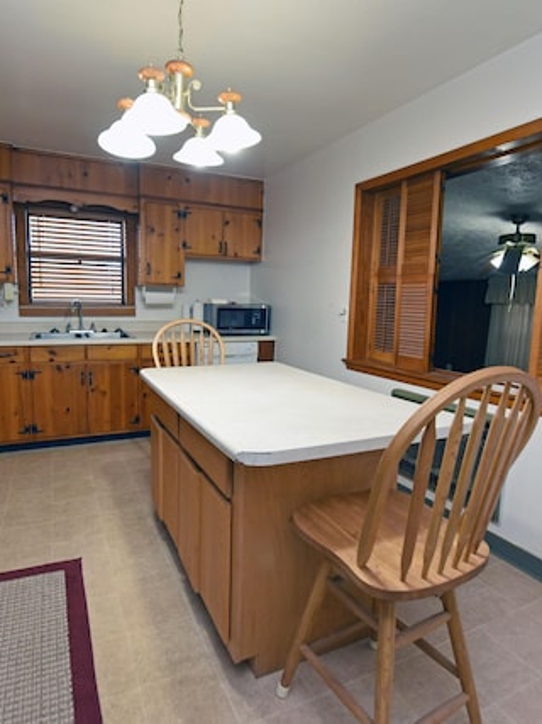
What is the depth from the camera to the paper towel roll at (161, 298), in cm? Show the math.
Edge pixels: (141, 295), (177, 295)
True size across the line of sight ≈ 34.8 cm
Size in pixels = 177 - 141 = 36 px
Focal length ≈ 450 px
Depth = focal length × true size / size in pixels = 450 × 34.8 / 36 = 435.0 cm
